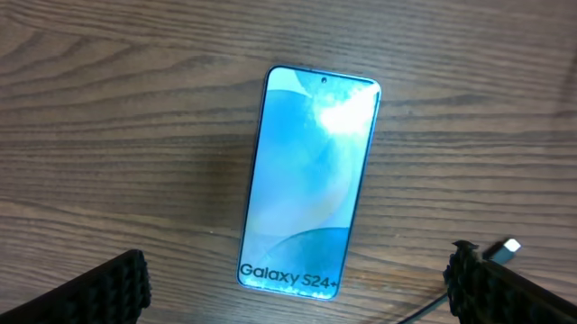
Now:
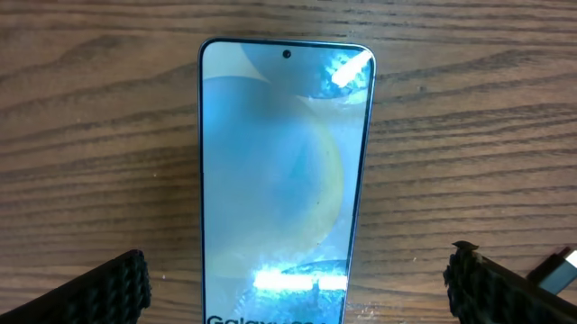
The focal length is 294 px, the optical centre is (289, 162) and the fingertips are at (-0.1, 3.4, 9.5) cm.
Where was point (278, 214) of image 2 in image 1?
[306, 189]
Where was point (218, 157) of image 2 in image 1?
[269, 144]
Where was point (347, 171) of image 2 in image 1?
[355, 164]
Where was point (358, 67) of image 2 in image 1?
[369, 94]
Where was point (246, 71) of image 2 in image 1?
[296, 88]
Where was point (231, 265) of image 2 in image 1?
[266, 225]
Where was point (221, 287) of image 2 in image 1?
[256, 241]
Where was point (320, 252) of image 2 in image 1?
[331, 220]
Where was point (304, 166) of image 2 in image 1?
[327, 157]
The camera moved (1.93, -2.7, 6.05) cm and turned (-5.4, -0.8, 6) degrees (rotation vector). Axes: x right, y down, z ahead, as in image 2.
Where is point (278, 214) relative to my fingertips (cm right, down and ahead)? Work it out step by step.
Match in image 1: (306, 189)
Lens distortion: small
With the camera's turn undone = (306, 189) rotated by (5.4, 0.8, -6) degrees = (311, 159)
Disparity in y = 159 - 214 = -55 px
Pixels from centre = 159 - 162 = -3 px
Depth = (focal length * move down - pixels from centre * move ahead) / disparity = (294 * (-2.7) - (-3) * 6.05) / (-55) = (-793.8 - (-18.15)) / (-55) = -775.65 / (-55) = 14.1 cm
Right of the camera = (x - centre x) * depth / focal length = (278 - 289) * 14.1 / 294 = -0.5 cm
Down from the camera = (y - centre y) * depth / focal length = (214 - 162) * 14.1 / 294 = 2.5 cm
Offset = (right, down, depth) - fingertips = (-0.5, 2.5, 14.1) - (-0.1, 3.4, 9.5) = (-0.4, -0.9, 4.6) cm
Between the fingers? no
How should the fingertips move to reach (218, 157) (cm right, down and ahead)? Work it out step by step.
Match in image 1: (269, 144)
Lens distortion: small
With the camera's turn undone = (269, 144) rotated by (5.4, 0.8, -6) degrees = (270, 118)
Disparity in x = 270 - 218 = 52 px
Pixels from centre = 270 - 289 = -19 px
Depth = (focal length * move right - pixels from centre * move ahead) / disparity = (294 * 1.93 - (-19) * 6.05) / 52 = (567.42 - (-114.95)) / 52 = 682.37 / 52 = 13.1 cm
Right of the camera = (x - centre x) * depth / focal length = (218 - 289) * 13.1 / 294 = -3.2 cm
Down from the camera = (y - centre y) * depth / focal length = (157 - 162) * 13.1 / 294 = -0.2 cm
Offset = (right, down, depth) - fingertips = (-3.2, -0.2, 13.1) - (-0.1, 3.4, 9.5) = (-3.1, -3.6, 3.6) cm
Between the fingers? no
